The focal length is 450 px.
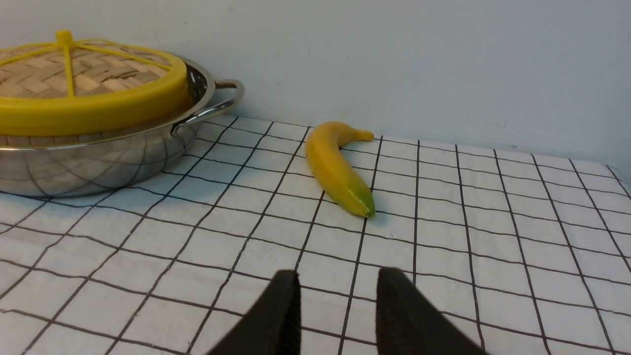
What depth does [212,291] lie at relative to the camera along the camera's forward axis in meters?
0.345

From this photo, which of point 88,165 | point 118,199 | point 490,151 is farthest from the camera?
point 490,151

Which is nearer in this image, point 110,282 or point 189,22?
point 110,282

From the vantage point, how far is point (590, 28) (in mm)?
490

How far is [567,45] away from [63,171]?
1.745 ft

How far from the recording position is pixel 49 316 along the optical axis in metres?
0.318

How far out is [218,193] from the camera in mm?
459

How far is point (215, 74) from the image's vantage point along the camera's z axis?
0.591 m

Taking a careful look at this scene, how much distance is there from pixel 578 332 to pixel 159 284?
0.319m

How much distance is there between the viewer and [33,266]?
0.359 metres

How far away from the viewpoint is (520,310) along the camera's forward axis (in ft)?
1.148

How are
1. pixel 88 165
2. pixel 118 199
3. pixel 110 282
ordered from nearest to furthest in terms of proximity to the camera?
pixel 110 282
pixel 88 165
pixel 118 199

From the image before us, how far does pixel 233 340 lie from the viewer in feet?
0.265

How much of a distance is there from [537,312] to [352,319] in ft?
0.481

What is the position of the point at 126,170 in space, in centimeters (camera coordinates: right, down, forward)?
(-18.9, -1.4, 42.9)

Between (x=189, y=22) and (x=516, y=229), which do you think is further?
(x=189, y=22)

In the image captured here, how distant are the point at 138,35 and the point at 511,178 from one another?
1.633 feet

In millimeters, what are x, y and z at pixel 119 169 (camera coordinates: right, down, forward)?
(-192, -15, 421)

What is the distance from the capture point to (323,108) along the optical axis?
596 mm

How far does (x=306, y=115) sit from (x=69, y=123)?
0.302m

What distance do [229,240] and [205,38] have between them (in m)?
0.295

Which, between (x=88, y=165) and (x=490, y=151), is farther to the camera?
(x=490, y=151)

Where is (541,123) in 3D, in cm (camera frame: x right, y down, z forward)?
(27.1, -7.9, 56.3)
